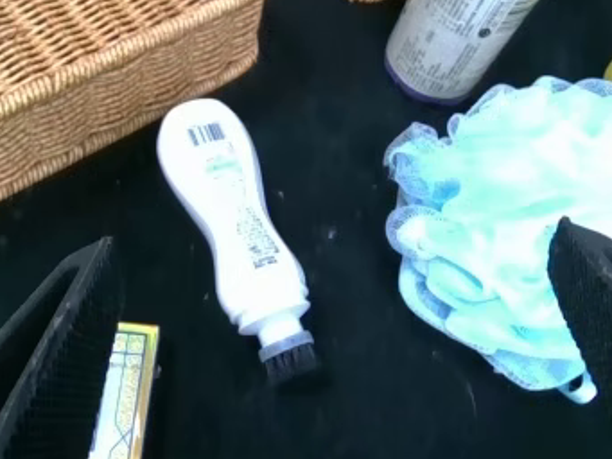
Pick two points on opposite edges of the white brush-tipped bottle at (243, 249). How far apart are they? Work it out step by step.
Actual size ≈ 14.8 cm
Opposite edges: (185, 102), (294, 375)
Size in the image = √((294 − 185)² + (375 − 102)²) = 294 px
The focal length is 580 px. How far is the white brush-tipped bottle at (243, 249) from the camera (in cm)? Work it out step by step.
Depth = focal length × actual size ÷ size in the image = 580 × 14.8 ÷ 294 = 29.2 cm
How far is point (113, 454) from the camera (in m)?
0.244
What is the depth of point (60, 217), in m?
0.298
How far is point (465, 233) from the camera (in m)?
0.252
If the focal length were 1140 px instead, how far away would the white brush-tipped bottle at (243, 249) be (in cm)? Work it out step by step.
Depth = focal length × actual size ÷ size in the image = 1140 × 14.8 ÷ 294 = 57.4 cm
